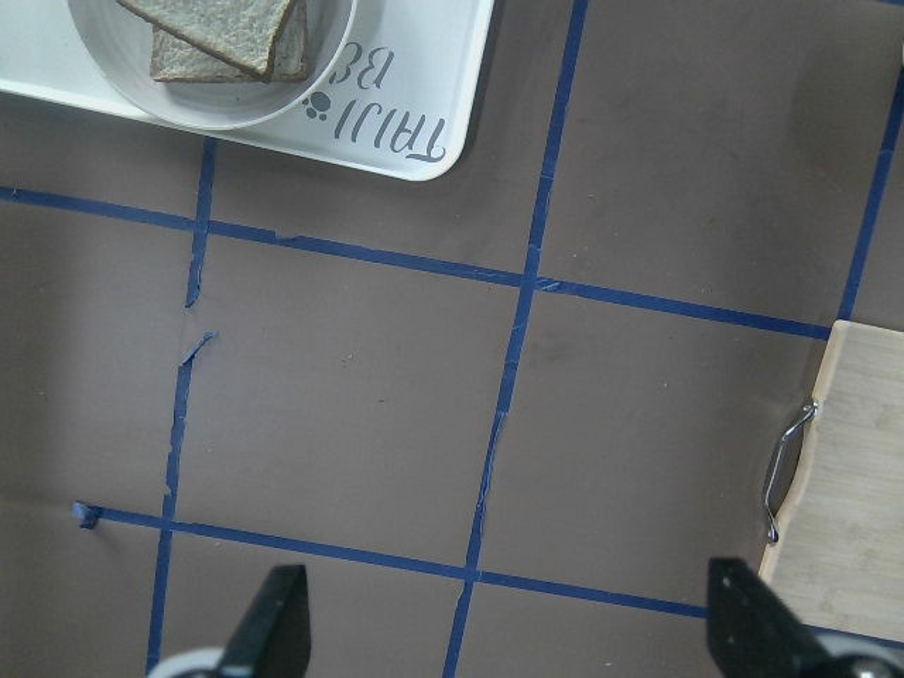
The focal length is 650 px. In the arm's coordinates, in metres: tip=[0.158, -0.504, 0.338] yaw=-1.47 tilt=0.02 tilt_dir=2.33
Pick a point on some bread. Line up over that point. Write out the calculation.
Bread: at (236, 31)
Where the gripper would land: (479, 368)
Error right in the image ≈ -0.155 m
Error up in the image ≈ 0.232 m
Image right, in the arm's axes = (cos(yaw), sin(yaw)) = (cos(-1.47), sin(-1.47)) = (0.101, -0.995)
Image up, in the arm's axes = (-sin(yaw), cos(yaw)) = (0.995, 0.101)
Move = error right × image right + error up × image up = -0.155 × (0.101, -0.995) + 0.232 × (0.995, 0.101) = (0.215, 0.178) m
Target = tip + move = (0.158, -0.504) + (0.215, 0.178) = (0.373, -0.326) m
Distance to move = √(0.215² + 0.178²) = 0.279 m
Already lined up (within 0.02 m)? 0.279 ≥ 0.02, so no
